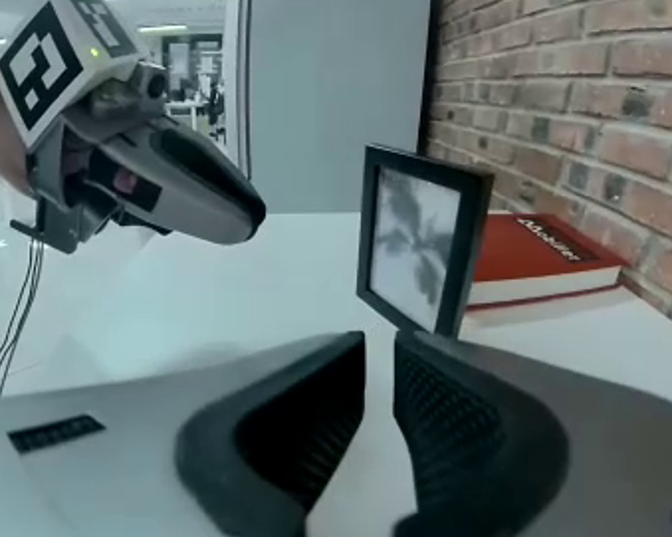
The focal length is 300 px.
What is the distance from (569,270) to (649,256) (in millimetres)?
118

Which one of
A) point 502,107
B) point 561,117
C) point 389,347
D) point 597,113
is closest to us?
point 389,347

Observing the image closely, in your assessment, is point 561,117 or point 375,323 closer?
point 375,323

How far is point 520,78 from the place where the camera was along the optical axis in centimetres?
41.2

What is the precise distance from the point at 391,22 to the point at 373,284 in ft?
2.417

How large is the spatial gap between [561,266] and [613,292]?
0.316 ft

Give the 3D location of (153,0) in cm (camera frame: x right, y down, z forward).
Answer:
(-296.6, -373.2, 307.8)

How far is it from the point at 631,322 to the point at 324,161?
76.2 cm

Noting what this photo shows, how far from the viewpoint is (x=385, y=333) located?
0.268 m

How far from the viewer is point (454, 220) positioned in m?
0.187

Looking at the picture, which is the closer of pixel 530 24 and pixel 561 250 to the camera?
pixel 561 250

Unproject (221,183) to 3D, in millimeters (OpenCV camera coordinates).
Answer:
(-84, -58, 206)

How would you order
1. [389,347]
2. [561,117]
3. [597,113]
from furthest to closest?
[561,117] > [597,113] > [389,347]

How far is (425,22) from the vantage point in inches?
24.04

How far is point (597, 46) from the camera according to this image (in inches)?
9.39

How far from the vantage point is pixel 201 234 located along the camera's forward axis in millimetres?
188

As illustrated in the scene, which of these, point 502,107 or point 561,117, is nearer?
point 561,117

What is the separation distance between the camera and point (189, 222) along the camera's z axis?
0.180 meters

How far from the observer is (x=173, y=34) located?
11.934 feet

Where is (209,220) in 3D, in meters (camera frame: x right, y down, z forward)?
(-0.079, -0.027, 0.182)

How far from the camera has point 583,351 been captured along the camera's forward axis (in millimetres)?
224

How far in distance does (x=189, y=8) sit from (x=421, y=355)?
5384 millimetres

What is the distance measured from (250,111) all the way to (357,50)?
33.2 centimetres
